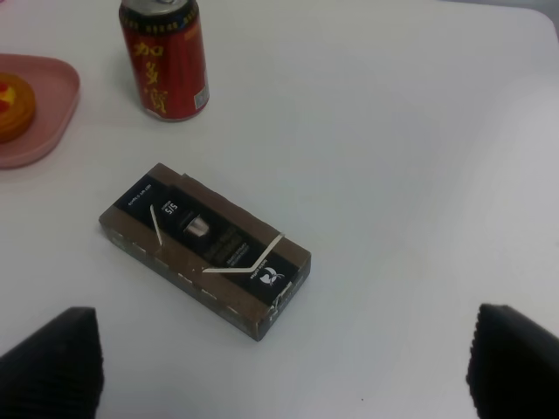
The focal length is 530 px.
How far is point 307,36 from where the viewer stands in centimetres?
59.1

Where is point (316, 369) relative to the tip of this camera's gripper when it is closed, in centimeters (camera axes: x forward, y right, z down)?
(25.0, 2.2, 8.1)

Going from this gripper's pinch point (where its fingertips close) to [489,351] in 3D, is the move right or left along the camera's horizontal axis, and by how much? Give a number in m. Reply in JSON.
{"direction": "right", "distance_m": 0.042}

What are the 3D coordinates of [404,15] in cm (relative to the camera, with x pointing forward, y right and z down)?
(62.0, 14.2, -22.5)

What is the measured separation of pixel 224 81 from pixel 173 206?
0.626 feet

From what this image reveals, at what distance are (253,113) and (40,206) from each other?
208mm

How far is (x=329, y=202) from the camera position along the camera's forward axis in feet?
1.496

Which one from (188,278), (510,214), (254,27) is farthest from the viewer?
(254,27)

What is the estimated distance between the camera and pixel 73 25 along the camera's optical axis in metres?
0.586

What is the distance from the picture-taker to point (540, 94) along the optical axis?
0.546 meters

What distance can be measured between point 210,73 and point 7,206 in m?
0.231

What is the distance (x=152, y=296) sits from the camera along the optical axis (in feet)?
1.306

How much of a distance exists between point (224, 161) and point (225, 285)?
148 mm

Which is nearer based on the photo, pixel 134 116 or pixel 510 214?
pixel 510 214

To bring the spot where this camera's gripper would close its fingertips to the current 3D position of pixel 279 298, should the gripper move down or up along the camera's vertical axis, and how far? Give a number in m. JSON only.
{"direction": "down", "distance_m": 0.032}

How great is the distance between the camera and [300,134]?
19.75 inches

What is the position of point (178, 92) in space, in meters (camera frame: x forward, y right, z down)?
(0.473, -0.091, -0.104)

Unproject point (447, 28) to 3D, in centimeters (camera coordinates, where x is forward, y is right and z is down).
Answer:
(60.8, 18.8, -20.6)

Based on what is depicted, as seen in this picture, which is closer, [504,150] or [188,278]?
[188,278]

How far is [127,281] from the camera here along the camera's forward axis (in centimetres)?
40.5

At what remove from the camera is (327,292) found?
1.330 ft

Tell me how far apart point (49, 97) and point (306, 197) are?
265 millimetres

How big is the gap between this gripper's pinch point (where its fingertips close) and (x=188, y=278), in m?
0.261

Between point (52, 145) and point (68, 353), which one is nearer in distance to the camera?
point (68, 353)

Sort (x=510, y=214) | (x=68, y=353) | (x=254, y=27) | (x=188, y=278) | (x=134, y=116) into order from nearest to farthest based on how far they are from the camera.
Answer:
(x=68, y=353) → (x=188, y=278) → (x=510, y=214) → (x=134, y=116) → (x=254, y=27)

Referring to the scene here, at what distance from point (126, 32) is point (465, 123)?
1.050 ft

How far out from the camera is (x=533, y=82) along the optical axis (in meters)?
0.557
